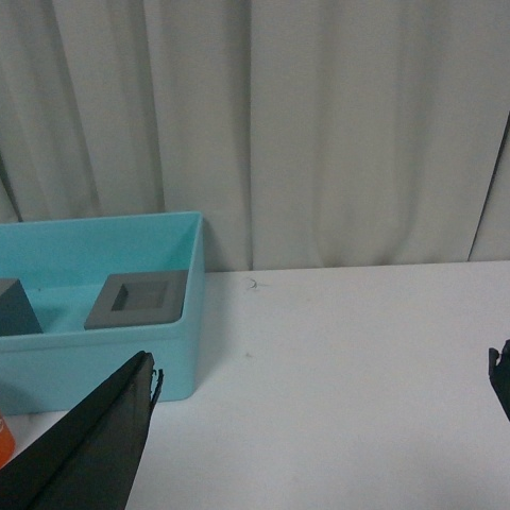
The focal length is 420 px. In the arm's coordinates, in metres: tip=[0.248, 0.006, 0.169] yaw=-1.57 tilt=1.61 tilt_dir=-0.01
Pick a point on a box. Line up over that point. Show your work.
Box: pixel (40, 372)
Spot straight below the gripper: below the image
Offset right in the image ≈ -0.222 m
Offset up in the image ≈ 0.207 m
Image right, in the arm's axes = (cos(yaw), sin(yaw)) = (cos(-1.57), sin(-1.57)) = (0.001, -1.000)
Image up, in the arm's axes = (-sin(yaw), cos(yaw)) = (1.000, 0.001)
Move = offset right × image right + offset up × image up = -0.222 × (0.001, -1.000) + 0.207 × (1.000, 0.001) = (0.207, 0.222) m
New position = tip + move = (0.248, 0.006) + (0.207, 0.222) = (0.455, 0.228) m
Length of the move = √(0.207² + 0.222²) = 0.304 m
Lined up already (within 0.02 m)? 0.304 ≥ 0.02, so no
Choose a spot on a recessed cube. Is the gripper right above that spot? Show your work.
Recessed cube: pixel (132, 298)
Spot straight below the gripper: below the image
Offset right in the image ≈ -0.164 m
Offset up in the image ≈ 0.301 m
Image right, in the arm's axes = (cos(yaw), sin(yaw)) = (cos(-1.57), sin(-1.57)) = (0.001, -1.000)
Image up, in the arm's axes = (-sin(yaw), cos(yaw)) = (1.000, 0.001)
Move = offset right × image right + offset up × image up = -0.164 × (0.001, -1.000) + 0.301 × (1.000, 0.001) = (0.301, 0.164) m
New position = tip + move = (0.248, 0.006) + (0.301, 0.164) = (0.549, 0.170) m
Length of the move = √(0.301² + 0.164²) = 0.343 m
Lined up (within 0.02 m)? 0.343 ≥ 0.02, so no
